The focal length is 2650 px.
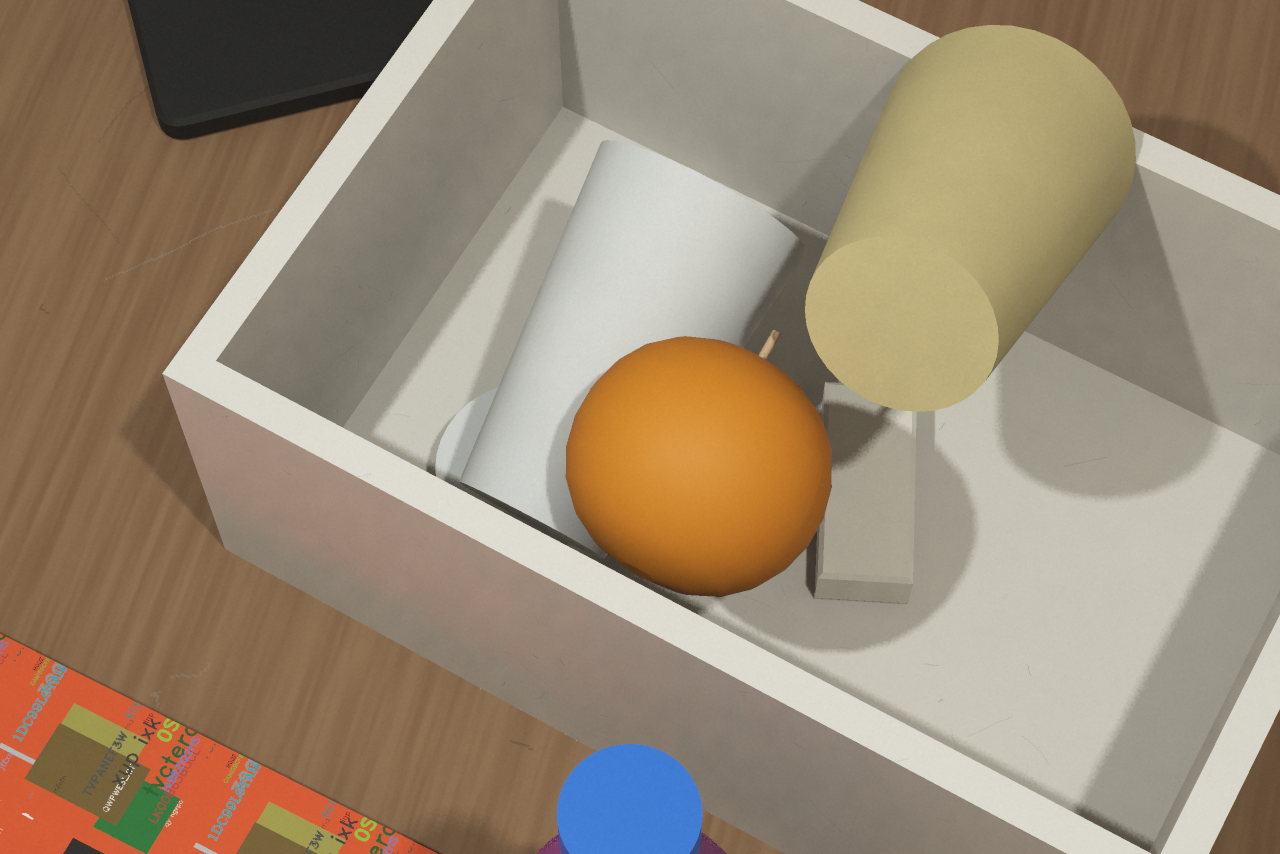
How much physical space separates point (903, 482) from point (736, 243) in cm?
10.8

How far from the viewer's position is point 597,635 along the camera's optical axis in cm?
70.6

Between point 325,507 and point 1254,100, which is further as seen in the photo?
point 1254,100

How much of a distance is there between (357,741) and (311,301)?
0.135m

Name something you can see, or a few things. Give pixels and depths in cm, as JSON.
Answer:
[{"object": "block", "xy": [867, 500], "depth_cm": 80.7}]

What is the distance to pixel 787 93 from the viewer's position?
0.809 m

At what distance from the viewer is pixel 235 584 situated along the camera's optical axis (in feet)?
2.683

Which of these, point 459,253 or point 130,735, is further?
point 459,253

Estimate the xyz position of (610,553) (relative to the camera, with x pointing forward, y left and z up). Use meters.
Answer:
(0.711, 0.008, -0.034)

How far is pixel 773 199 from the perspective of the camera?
2.845 feet

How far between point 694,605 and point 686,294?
0.114 meters

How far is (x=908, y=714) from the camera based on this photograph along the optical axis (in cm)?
79.6

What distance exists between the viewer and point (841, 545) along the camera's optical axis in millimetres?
800

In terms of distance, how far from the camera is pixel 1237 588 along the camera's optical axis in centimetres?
81.4

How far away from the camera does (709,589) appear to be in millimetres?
704

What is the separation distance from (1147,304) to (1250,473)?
0.070m

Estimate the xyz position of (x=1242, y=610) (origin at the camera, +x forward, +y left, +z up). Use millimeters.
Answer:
(811, -184, -56)

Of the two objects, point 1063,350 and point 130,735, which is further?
point 1063,350
